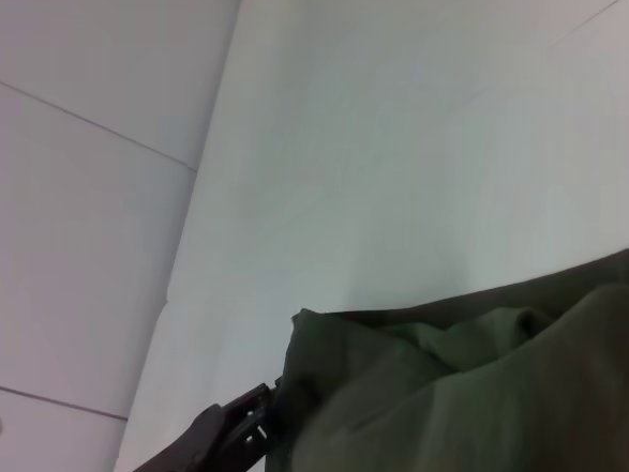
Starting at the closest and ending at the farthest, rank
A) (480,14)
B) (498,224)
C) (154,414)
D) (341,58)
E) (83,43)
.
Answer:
(498,224) → (480,14) → (341,58) → (154,414) → (83,43)

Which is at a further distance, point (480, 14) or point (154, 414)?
point (154, 414)

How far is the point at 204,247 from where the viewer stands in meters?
0.828

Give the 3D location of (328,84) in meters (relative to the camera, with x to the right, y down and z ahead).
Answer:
(0.014, -0.154, 0.659)

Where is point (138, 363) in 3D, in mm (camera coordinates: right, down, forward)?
(-238, 173, 892)

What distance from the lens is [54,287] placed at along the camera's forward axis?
86.3 cm

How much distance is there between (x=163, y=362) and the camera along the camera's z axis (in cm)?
79.8

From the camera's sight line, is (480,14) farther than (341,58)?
No

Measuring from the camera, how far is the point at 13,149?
0.885 m

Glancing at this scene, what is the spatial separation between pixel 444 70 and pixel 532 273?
204 millimetres

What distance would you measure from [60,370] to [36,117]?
350 mm

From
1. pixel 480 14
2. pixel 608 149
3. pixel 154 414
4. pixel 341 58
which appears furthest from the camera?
pixel 154 414

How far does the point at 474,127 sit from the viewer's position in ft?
1.351

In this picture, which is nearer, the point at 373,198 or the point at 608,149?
the point at 608,149

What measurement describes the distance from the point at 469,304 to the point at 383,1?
37.0cm

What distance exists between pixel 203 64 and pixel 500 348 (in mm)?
903

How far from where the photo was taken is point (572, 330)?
0.258 meters

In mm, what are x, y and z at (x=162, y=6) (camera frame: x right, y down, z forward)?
(-249, -376, 1082)

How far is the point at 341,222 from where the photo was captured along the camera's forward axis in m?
0.523

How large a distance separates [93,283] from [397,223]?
57.4cm

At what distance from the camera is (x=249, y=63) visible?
37.97 inches

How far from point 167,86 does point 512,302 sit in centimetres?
84.4

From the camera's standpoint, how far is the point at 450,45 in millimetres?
476
